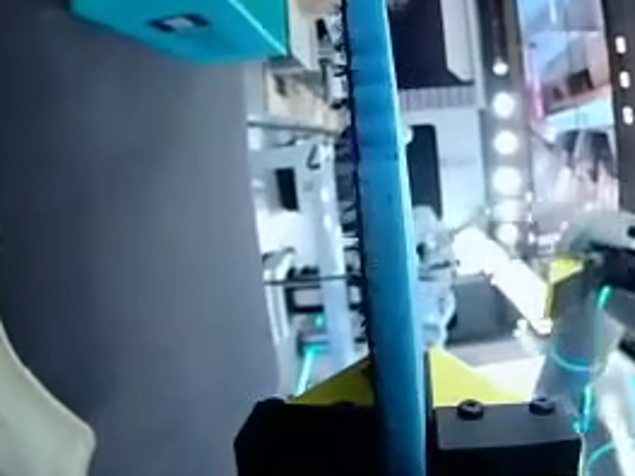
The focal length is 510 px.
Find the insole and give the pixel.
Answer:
(381, 265)

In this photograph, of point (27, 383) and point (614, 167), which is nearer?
point (27, 383)

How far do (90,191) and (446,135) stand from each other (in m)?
6.52

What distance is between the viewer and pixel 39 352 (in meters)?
0.34

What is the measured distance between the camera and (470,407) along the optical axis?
0.07 metres

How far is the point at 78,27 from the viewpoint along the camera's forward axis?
15.46 inches

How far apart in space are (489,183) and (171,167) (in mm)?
6259

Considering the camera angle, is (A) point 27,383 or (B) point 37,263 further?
(B) point 37,263

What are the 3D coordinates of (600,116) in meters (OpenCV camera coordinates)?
(3.657, -1.517, 5.750)

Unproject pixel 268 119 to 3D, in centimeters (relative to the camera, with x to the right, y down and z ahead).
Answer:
(-27.4, -62.8, 267.6)

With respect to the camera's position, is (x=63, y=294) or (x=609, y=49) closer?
(x=63, y=294)

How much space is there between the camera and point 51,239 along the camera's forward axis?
36.6cm

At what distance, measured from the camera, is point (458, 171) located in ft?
21.57

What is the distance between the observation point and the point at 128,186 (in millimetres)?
504

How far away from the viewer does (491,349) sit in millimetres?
5587

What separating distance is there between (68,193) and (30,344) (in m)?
0.13

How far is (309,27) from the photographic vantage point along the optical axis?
7.725ft

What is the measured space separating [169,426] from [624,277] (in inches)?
18.98
